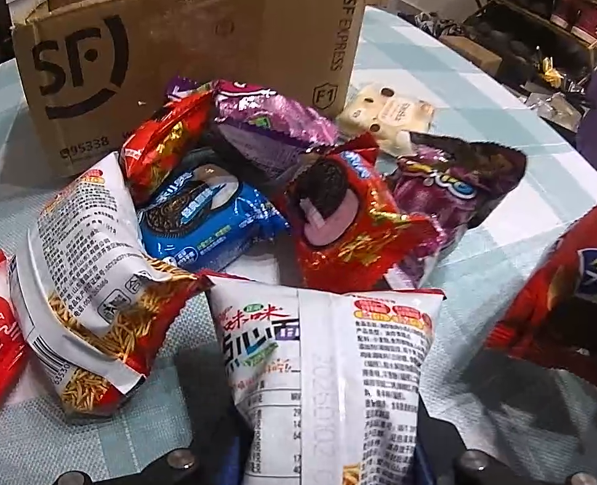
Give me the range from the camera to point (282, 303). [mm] 95 millimetres.
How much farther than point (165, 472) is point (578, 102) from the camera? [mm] It's 1009 millimetres deeper.
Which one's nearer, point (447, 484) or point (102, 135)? Point (447, 484) is closer to the camera.
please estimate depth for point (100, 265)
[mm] Looks like 112 millimetres.
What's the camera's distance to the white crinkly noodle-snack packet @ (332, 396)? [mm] 80 millimetres from the camera.
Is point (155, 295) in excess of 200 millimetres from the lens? Nope.
